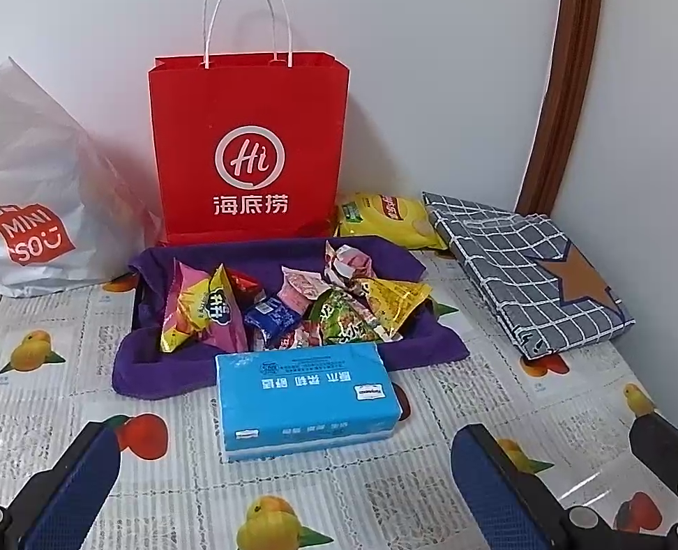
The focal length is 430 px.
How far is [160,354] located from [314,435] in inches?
7.78

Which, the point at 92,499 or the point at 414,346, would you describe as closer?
the point at 92,499

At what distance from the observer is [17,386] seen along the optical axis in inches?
14.18

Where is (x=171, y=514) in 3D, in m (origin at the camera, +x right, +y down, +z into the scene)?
(-0.136, 0.200, 0.297)

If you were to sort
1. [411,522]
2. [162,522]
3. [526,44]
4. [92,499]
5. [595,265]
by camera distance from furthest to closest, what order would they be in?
[595,265] > [526,44] > [411,522] > [162,522] > [92,499]

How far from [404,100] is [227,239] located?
360 millimetres

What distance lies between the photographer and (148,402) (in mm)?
383

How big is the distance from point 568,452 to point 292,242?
43.7cm

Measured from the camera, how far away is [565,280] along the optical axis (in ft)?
2.063

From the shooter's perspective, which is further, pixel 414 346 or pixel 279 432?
pixel 414 346

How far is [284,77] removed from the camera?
445 mm

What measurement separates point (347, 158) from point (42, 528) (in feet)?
2.192

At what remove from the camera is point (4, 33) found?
38.0 centimetres

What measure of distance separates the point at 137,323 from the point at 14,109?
0.887 feet

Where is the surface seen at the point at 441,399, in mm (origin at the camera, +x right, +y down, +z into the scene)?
(112, 132, 439)

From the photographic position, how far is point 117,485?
0.306 meters

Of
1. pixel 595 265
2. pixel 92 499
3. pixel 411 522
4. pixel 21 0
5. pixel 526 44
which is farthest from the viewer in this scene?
pixel 595 265

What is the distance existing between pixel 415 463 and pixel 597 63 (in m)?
0.725

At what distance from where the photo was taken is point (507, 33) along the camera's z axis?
2.017 ft

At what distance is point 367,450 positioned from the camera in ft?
1.251

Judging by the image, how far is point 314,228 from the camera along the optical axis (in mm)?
582

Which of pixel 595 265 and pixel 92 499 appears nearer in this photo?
pixel 92 499

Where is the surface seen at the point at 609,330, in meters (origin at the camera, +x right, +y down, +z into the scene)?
(0.408, 0.073, 0.546)
